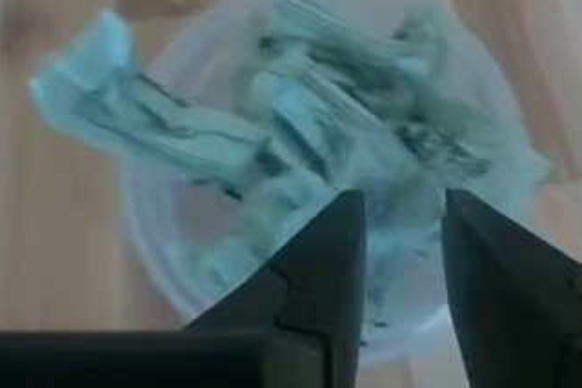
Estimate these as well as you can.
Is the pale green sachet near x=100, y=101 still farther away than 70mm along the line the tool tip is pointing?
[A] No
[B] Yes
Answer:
[A] No
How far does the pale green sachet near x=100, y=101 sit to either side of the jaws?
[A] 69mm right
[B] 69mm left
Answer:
[B] 69mm left
